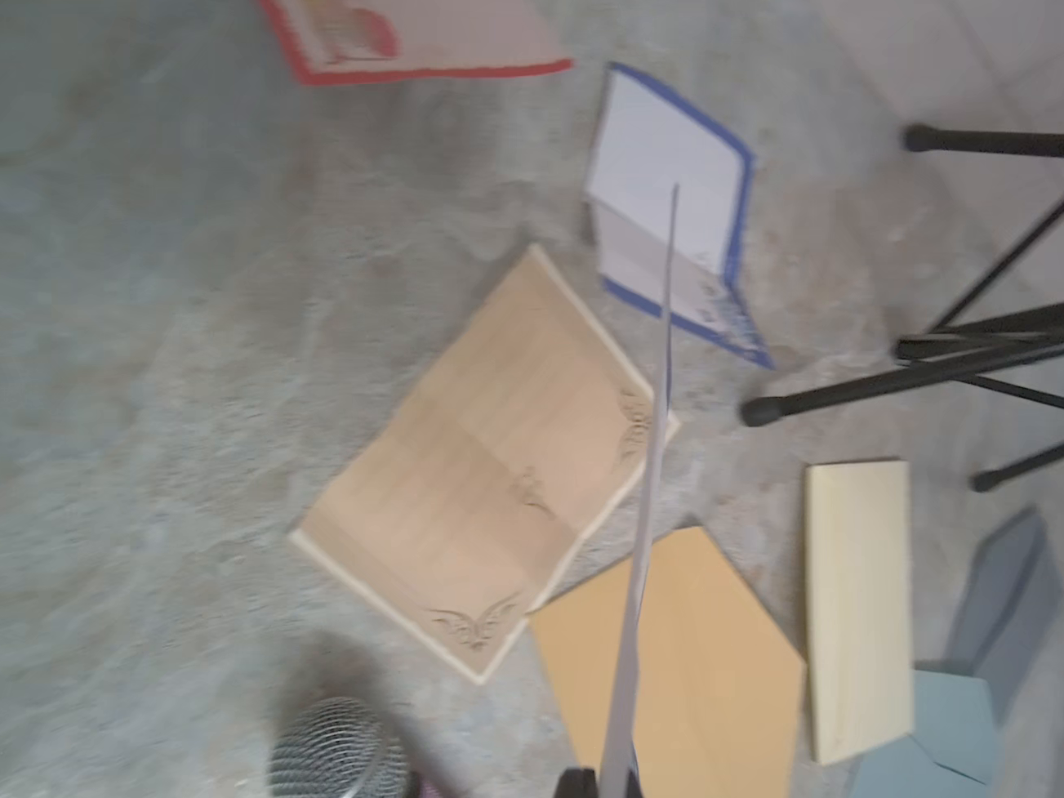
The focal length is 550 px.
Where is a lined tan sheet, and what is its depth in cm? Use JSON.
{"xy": [455, 521], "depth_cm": 27.7}
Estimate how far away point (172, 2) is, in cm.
21.5
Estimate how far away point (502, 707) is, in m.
0.292
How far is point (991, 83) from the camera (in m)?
0.429
